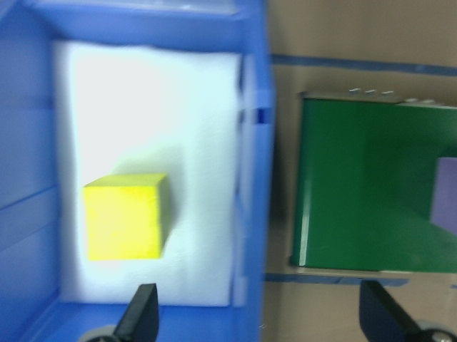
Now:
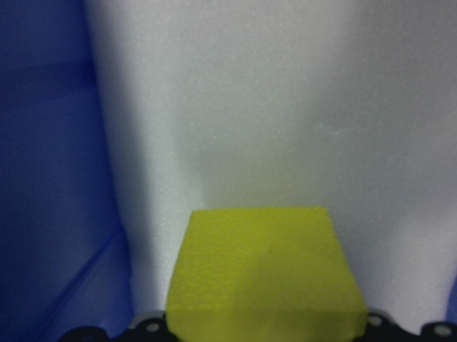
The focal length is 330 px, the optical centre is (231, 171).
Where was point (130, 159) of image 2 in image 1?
[49, 141]
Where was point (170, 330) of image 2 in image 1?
on the gripper
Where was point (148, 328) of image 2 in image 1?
on the gripper
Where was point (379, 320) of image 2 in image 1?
on the gripper
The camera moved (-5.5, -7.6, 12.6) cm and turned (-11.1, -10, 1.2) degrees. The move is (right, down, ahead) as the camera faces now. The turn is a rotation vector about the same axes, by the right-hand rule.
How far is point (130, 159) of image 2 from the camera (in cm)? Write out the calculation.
Same point in image 1: (49, 141)
Lens distortion: small
Without the rotation = (49, 141) rotated by (11.1, 10, -1.2) degrees = (112, 82)
Parallax in y = 82 - 159 = -77 px
Pixels from centre = 82 - 171 = -89 px
Depth = (focal length * move down - pixels from centre * move ahead) / parallax = (330 * (-7.6) - (-89) * 12.6) / (-77) = (-2508 - (-1121.4)) / (-77) = -1386.6 / (-77) = 18.0 cm
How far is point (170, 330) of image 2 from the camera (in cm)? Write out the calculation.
Same point in image 1: it moves with the camera, so can't triangulate
Estimated depth ~ 10.7 cm
